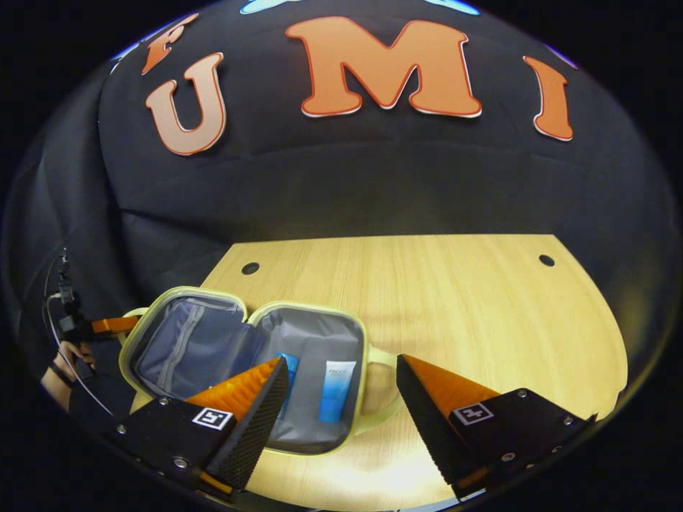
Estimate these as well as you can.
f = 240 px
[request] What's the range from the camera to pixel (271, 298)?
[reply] around 21.4in
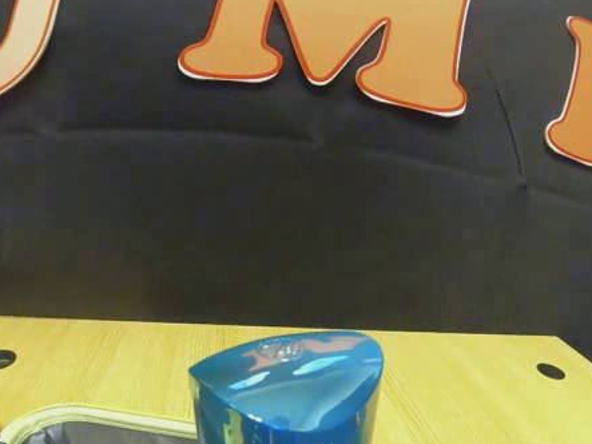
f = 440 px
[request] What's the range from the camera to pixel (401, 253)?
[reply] around 25.7in
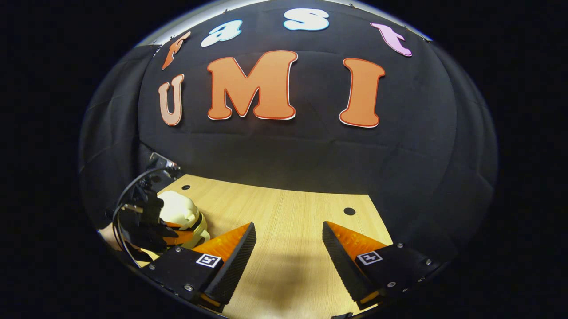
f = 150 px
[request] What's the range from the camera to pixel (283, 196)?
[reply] around 26.5in
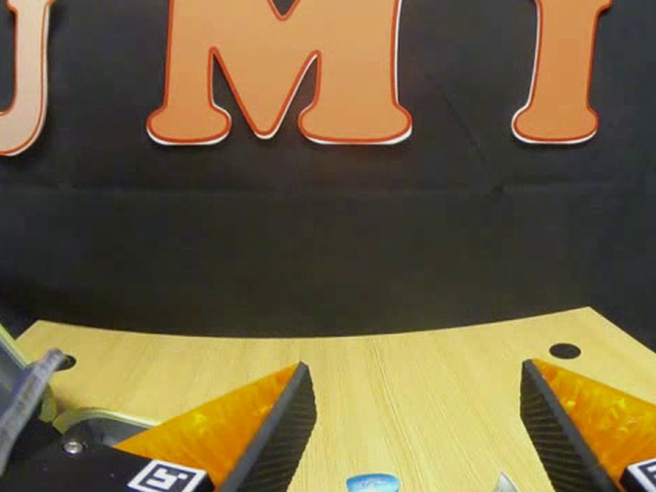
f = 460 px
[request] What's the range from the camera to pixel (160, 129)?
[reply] around 22.8in
